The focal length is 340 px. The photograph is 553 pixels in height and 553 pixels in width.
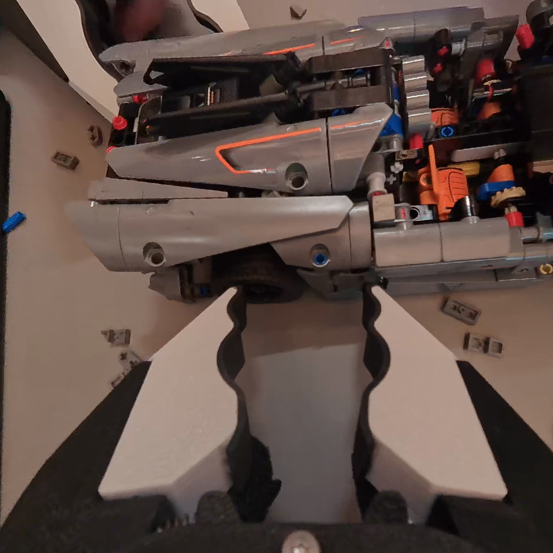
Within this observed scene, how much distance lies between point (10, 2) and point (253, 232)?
0.576 ft

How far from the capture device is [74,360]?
19.5 centimetres

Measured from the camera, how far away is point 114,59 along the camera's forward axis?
0.164m

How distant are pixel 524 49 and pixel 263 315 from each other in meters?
0.166

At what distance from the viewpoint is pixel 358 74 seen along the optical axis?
0.131 meters

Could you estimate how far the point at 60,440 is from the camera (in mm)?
179

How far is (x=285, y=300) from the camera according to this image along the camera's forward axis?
0.166 m

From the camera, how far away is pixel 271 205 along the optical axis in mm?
126

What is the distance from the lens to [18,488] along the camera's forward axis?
17.4 centimetres

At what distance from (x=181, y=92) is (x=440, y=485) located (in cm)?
15.5

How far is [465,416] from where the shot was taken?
0.225ft

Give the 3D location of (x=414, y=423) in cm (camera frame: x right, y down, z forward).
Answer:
(3.1, 3.3, 6.8)

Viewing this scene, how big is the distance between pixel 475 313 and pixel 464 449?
0.109 meters

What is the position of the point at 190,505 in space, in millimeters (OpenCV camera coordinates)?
(-16, 45, 61)

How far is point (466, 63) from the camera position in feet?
0.525

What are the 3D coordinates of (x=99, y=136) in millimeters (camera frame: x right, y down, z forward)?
(-115, -89, 250)
